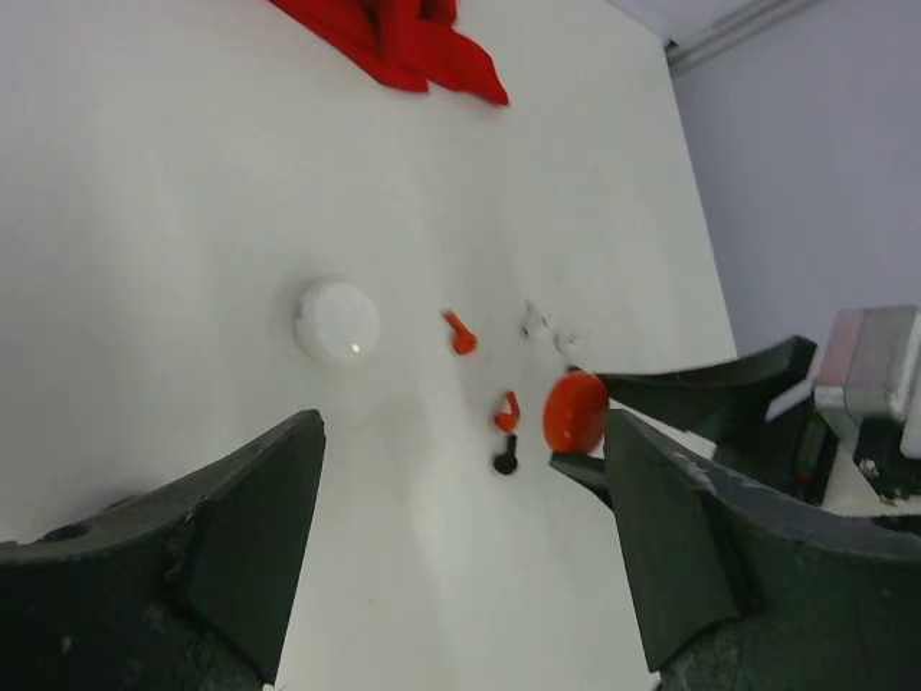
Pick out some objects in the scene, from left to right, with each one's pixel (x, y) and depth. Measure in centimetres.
- small white plastic piece: [336, 323]; 29.5 cm
- red cloth: [405, 45]; 35.8 cm
- small red plastic piece: [464, 341]; 37.5 cm
- small black plastic piece: [505, 462]; 38.5 cm
- small red plastic piece: [508, 421]; 39.3 cm
- small white plastic piece: [534, 326]; 43.6 cm
- small white plastic piece: [567, 343]; 46.9 cm

